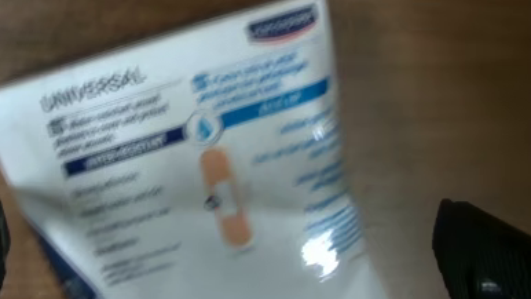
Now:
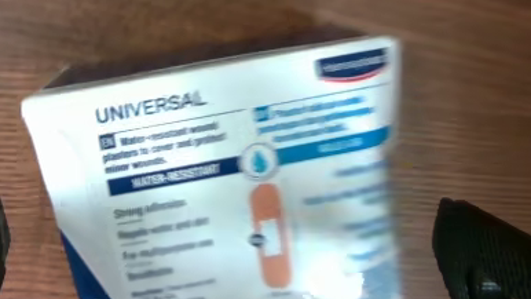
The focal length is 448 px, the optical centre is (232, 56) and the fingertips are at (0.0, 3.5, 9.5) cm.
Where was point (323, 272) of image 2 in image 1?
[282, 226]
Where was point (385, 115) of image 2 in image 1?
[321, 68]
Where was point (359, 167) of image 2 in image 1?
[302, 121]
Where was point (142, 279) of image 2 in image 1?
[108, 253]
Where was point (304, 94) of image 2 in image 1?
[238, 58]
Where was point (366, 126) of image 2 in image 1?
[303, 80]
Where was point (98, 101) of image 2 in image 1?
[42, 91]
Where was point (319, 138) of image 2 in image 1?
[259, 98]
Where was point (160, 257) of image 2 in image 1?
[122, 230]
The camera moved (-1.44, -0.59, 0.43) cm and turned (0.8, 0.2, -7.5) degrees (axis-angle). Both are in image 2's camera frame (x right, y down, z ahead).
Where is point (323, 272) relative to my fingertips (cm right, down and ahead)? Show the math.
Same point in image 1: (282, 226)
Lens distortion: small
Without the rotation = (282, 226) rotated by (-0.8, -0.2, 7.5) degrees = (258, 238)
Shift in x = 258 − 323 = -65 px
Pixels from centre = 258 − 232 = 26 px
Depth = (focal length × move right − pixels from centre × move ahead) / shift = (448 × (-1.44) − 26 × 0.43) / (-65) = (-645.12 − 11.18) / (-65) = -656.3 / (-65) = 10.1 cm
Right of the camera = (x − centre x) × depth / focal length = (323 − 232) × 10.1 / 448 = 2.1 cm
Down from the camera = (y − centre y) × depth / focal length = (272 − 56) × 10.1 / 448 = 4.9 cm
Offset = (right, down, depth) − fingertips = (2.1, 4.9, 10.1) − (0.0, 3.5, 9.5) = (2.1, 1.4, 0.6) cm
Would the fingertips close on that exact spot? maybe
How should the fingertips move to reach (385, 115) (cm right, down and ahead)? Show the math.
Same point in image 1: (321, 68)
Lens distortion: small
Without the rotation = (321, 68) rotated by (-0.8, -0.2, 7.5) degrees = (317, 86)
Shift in x = 317 − 385 = -68 px
Pixels from centre = 317 − 232 = 85 px
Depth = (focal length × move right − pixels from centre × move ahead) / shift = (448 × (-1.44) − 85 × 0.43) / (-68) = (-645.12 − 36.55) / (-68) = -681.67 / (-68) = 10.0 cm
Right of the camera = (x − centre x) × depth / focal length = (385 − 232) × 10.0 / 448 = 3.4 cm
Down from the camera = (y − centre y) × depth / focal length = (115 − 56) × 10.0 / 448 = 1.3 cm
Offset = (right, down, depth) − fingertips = (3.4, 1.3, 10.0) − (0.0, 3.5, 9.5) = (3.4, -2.2, 0.5) cm
Would the fingertips close on that exact spot? maybe
